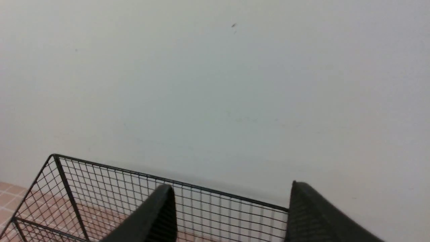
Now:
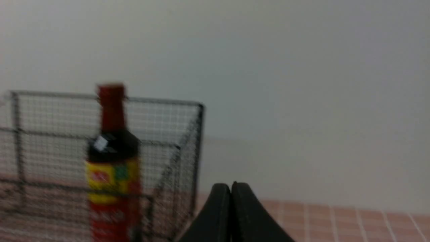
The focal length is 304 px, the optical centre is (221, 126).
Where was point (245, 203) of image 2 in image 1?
on the gripper
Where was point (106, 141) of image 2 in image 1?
out of view
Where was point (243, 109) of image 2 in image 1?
[320, 161]
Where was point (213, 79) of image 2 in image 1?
[279, 122]
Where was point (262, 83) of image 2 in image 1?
[353, 132]
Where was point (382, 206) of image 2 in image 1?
out of view
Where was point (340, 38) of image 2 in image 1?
out of view
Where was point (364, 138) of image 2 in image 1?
out of view
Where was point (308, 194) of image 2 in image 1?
out of view
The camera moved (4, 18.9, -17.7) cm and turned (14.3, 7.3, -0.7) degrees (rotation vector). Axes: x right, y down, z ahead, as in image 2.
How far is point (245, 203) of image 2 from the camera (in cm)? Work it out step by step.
Match in image 1: it moves with the camera, so can't triangulate
Depth ≈ 9.7 cm
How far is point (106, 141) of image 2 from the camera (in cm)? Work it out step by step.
Match in image 1: out of view, so can't triangulate
Depth ≈ 38.1 cm
